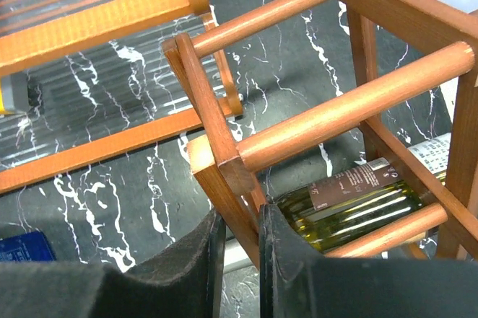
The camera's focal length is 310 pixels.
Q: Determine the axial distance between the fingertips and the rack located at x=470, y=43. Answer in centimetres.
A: 2.6 cm.
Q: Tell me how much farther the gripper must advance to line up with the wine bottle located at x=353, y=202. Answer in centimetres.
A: 3.9 cm.
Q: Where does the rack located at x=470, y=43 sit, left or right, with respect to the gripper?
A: Right.
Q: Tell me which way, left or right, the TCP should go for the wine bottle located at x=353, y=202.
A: Right.
